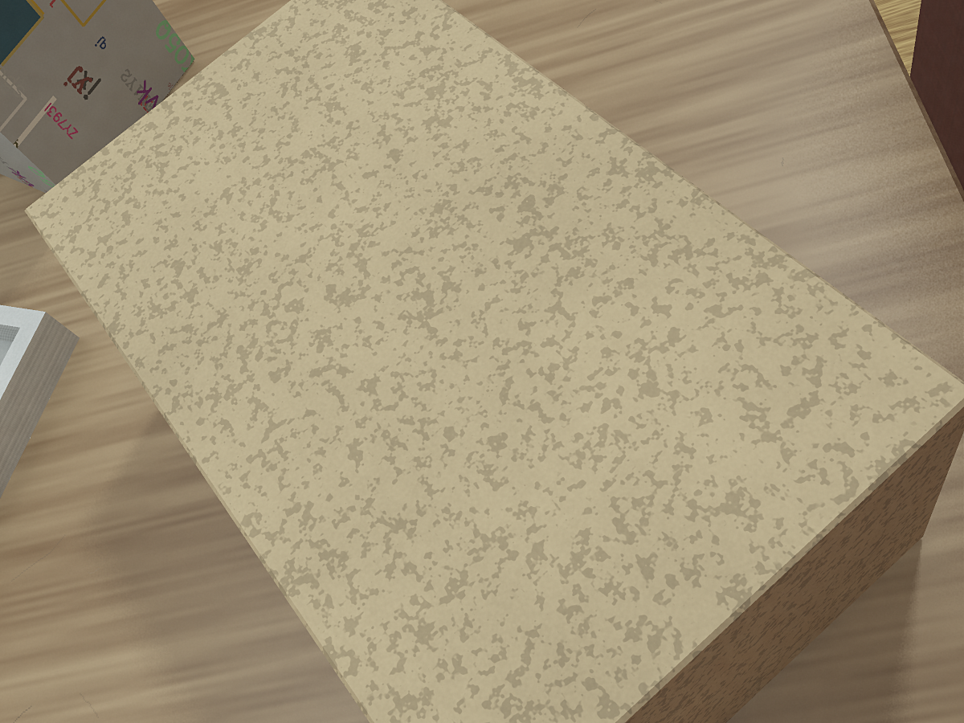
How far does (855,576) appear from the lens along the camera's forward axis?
196mm

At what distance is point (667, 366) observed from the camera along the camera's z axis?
0.558 ft

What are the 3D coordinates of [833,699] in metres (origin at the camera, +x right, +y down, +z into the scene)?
(0.076, 0.073, 0.210)

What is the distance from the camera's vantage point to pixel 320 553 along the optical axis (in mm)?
172

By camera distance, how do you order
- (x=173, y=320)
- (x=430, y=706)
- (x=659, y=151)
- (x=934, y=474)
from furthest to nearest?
(x=659, y=151) → (x=173, y=320) → (x=934, y=474) → (x=430, y=706)

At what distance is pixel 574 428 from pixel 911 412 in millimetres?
54

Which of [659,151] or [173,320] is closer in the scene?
[173,320]

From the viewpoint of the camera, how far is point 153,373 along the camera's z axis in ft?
0.659

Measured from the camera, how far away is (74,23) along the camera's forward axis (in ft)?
1.046

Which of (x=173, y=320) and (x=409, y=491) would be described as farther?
(x=173, y=320)

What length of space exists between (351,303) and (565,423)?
53 millimetres

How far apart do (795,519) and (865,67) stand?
18.1 cm

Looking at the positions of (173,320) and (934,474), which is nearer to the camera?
(934,474)

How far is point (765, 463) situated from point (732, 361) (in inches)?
0.76

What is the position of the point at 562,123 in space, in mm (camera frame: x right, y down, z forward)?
(17, -49, 202)

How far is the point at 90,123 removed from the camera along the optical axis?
337mm

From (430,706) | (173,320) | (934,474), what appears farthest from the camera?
(173,320)

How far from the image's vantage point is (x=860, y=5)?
0.293 meters

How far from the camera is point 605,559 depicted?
15.8 cm

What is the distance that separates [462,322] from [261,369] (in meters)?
0.042

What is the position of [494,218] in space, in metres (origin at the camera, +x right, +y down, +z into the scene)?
(0.002, -0.028, 0.195)

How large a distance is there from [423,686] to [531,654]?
0.018 m

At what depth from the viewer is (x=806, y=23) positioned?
0.970 feet
